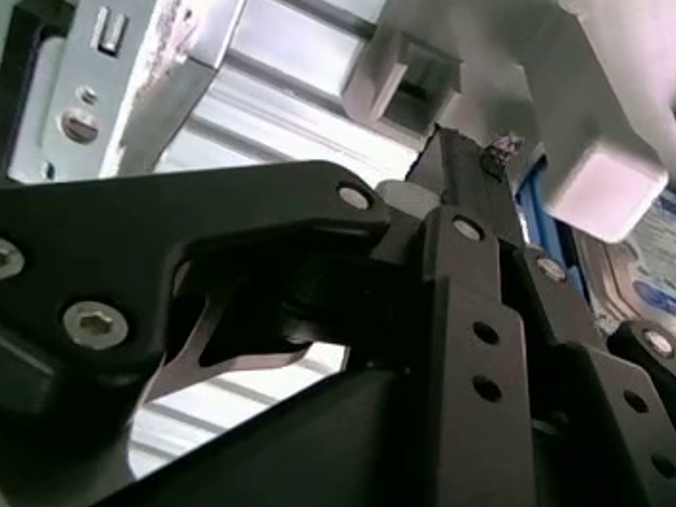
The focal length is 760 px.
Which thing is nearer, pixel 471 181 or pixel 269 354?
pixel 269 354

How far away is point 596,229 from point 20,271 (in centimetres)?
18.1

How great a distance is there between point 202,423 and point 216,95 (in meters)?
0.226

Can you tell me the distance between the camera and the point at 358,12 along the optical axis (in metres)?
0.337

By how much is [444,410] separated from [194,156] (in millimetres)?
329

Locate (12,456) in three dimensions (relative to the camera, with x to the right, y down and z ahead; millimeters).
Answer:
(-29, 18, 72)

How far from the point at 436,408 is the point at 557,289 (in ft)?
0.172

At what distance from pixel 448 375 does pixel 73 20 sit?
134mm

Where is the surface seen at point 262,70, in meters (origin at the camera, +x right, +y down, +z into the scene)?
(-0.035, -0.086, 0.358)

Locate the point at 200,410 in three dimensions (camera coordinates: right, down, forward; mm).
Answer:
(-85, 98, 490)

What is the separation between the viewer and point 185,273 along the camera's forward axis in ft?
0.306

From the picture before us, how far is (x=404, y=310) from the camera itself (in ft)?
0.361

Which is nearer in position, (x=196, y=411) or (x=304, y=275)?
(x=304, y=275)

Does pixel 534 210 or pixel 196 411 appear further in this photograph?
pixel 196 411

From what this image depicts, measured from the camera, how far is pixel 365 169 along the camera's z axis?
0.383 metres

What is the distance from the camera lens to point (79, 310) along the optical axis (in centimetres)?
7.6

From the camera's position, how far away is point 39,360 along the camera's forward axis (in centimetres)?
7.0

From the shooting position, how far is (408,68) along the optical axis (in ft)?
1.087

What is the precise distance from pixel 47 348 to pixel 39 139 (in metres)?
0.138

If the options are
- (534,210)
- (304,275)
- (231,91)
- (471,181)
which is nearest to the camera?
(304,275)

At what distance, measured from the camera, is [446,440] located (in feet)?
0.238

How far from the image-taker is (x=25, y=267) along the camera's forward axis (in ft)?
0.255

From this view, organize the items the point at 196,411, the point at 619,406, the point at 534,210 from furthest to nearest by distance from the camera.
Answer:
the point at 196,411, the point at 534,210, the point at 619,406
